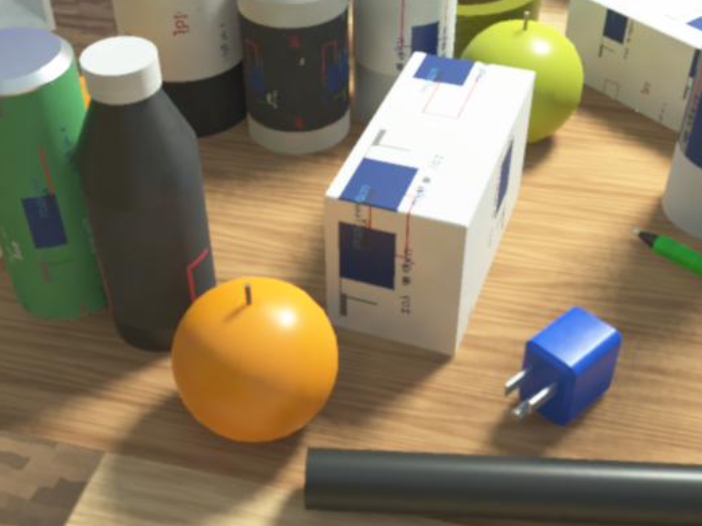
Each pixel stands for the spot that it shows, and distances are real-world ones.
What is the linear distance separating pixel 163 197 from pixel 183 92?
184 millimetres

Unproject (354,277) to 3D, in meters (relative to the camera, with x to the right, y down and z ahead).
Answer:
(0.001, 0.007, 0.438)

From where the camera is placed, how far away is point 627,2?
1.936 feet

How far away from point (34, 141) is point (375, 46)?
0.227 meters

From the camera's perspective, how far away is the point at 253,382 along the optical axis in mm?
371

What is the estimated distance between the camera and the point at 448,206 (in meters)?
0.407

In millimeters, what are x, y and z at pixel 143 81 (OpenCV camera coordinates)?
(-81, -71, 373)

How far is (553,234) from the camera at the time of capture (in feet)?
1.689

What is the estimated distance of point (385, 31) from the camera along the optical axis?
54.5cm

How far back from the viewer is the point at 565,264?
49.7cm

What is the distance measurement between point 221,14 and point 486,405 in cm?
27.0

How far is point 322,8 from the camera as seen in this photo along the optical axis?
0.517 m

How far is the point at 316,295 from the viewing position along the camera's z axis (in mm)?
481
